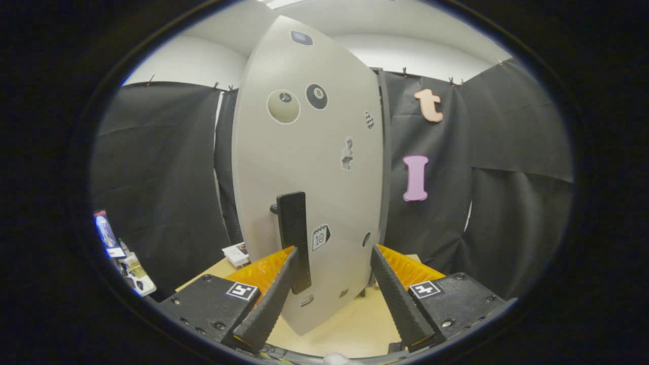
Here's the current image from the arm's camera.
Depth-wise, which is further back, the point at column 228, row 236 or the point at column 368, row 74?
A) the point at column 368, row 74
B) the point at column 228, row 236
B) the point at column 228, row 236
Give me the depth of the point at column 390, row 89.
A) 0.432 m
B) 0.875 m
B) 0.875 m
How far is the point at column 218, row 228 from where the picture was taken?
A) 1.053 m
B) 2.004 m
A) 1.053 m
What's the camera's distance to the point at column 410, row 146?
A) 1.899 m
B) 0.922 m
B) 0.922 m
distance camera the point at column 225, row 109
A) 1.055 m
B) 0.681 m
A) 1.055 m
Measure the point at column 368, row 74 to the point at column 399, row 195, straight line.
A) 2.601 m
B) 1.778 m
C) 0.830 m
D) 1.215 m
C) 0.830 m
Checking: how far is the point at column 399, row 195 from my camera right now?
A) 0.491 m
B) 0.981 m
B) 0.981 m
